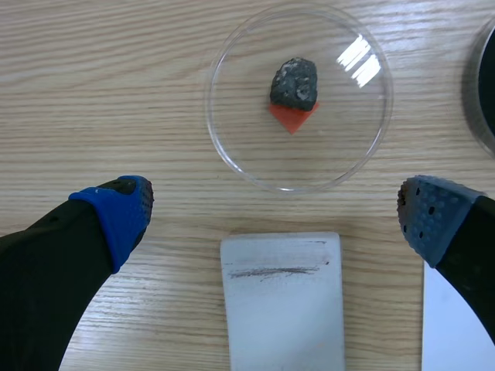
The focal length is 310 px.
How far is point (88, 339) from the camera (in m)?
0.195
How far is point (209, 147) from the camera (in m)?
0.168
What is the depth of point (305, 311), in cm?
15.6
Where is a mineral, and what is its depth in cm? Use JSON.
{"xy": [294, 82], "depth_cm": 14.2}
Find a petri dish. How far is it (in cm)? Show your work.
Position in the image: (233, 148)
Endpoints: (206, 97), (392, 97)
Apparent size = 392 - 206 = 186 px
Real size ≈ 9.6 cm
Depth = focal length · real size / apparent size = 310 · 9.6 / 186 = 16.0 cm
